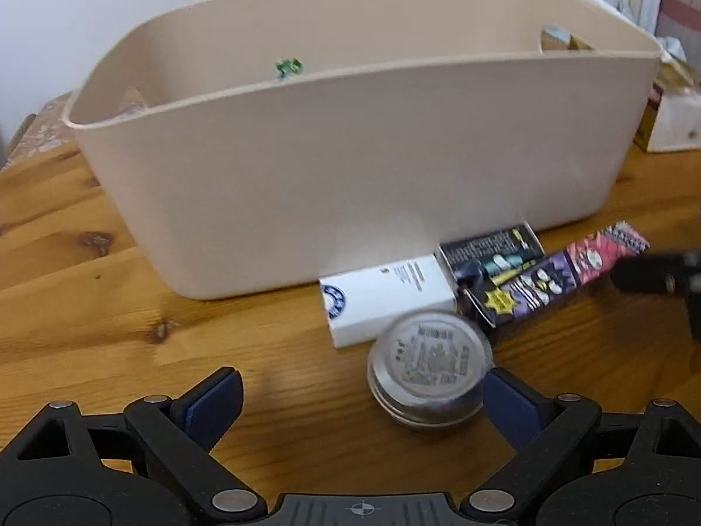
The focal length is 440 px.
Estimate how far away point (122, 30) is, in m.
0.48
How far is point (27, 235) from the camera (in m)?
0.28
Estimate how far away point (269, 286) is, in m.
0.21
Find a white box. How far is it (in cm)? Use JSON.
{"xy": [363, 301], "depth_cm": 20.3}
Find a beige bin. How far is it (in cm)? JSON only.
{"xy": [428, 122], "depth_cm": 15.4}
